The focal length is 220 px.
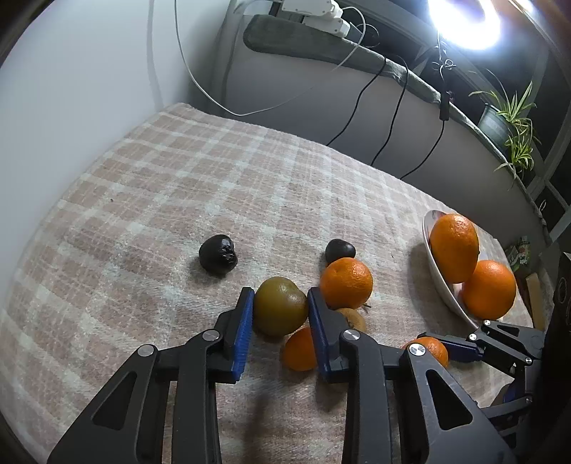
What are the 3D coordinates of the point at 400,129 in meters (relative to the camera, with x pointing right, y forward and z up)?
(0.259, 0.384, 0.234)

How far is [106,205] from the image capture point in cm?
13.8

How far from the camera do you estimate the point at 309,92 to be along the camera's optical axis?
14.60 inches

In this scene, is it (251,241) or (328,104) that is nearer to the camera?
(251,241)

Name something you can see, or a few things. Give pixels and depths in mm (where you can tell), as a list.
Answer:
- olive-brown round fruit (280,306): 109 mm
- pink checked cloth (214,186): 189 mm
- smaller tangerine (299,350): 105 mm
- brown fruit (353,318): 120 mm
- potted plant (514,132)

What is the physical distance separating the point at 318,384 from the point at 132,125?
33.6 cm

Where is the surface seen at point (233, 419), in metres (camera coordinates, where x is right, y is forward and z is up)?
(-0.025, 0.082, -0.094)

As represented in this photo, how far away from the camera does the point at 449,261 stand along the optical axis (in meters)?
0.164

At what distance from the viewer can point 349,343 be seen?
0.072 metres

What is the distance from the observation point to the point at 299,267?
0.527 feet

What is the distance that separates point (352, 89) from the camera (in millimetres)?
348

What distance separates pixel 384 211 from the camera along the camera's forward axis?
249 mm

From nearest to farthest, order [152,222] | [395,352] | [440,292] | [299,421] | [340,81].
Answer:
[395,352]
[299,421]
[152,222]
[440,292]
[340,81]

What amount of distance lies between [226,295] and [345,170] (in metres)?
0.235

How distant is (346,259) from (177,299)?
4.46 inches

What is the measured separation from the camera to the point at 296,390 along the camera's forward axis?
10.2cm

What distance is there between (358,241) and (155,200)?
0.185 m

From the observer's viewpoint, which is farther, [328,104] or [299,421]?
[328,104]
